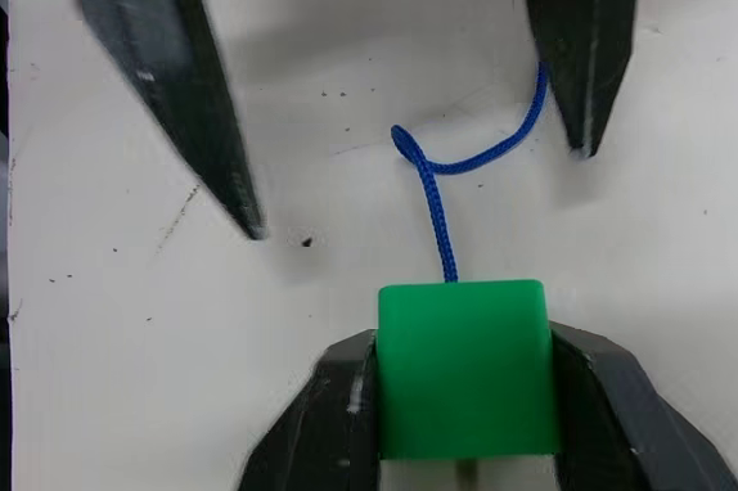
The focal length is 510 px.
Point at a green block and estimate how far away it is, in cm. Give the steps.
Location: (464, 347)
Opposite edges: (463, 283), (470, 458)
Apparent size = sqrt((470 - 463)**2 + (458 - 283)**2) = 175 px
Actual size ~ 2.8 cm
Depth = focal length * actual size / apparent size = 510 * 2.8 / 175 = 8.2 cm
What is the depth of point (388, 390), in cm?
8.4
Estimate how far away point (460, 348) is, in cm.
8.3
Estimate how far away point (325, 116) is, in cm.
12.5
